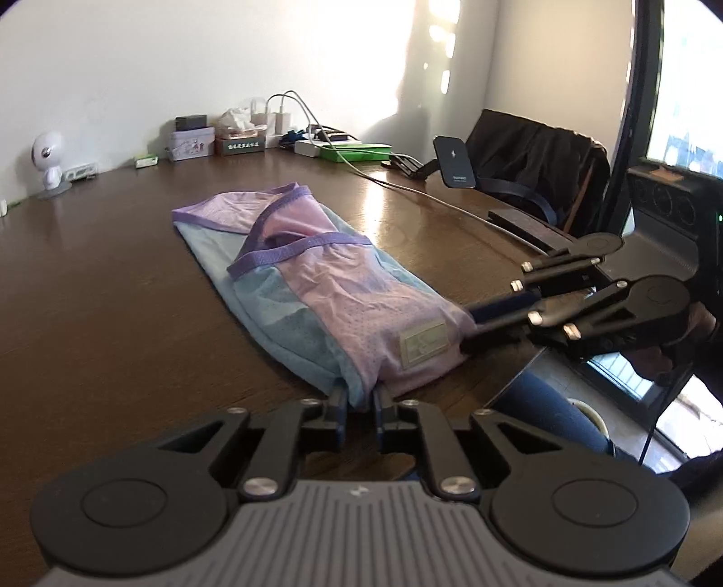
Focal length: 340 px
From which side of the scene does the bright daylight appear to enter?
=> The right side
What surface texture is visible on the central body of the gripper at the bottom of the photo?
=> Parallel ridges
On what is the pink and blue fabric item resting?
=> It is resting on a brown table.
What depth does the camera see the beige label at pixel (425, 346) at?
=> 7 inches
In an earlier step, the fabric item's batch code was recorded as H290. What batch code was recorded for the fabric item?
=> H290
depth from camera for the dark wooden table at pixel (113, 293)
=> 8 inches
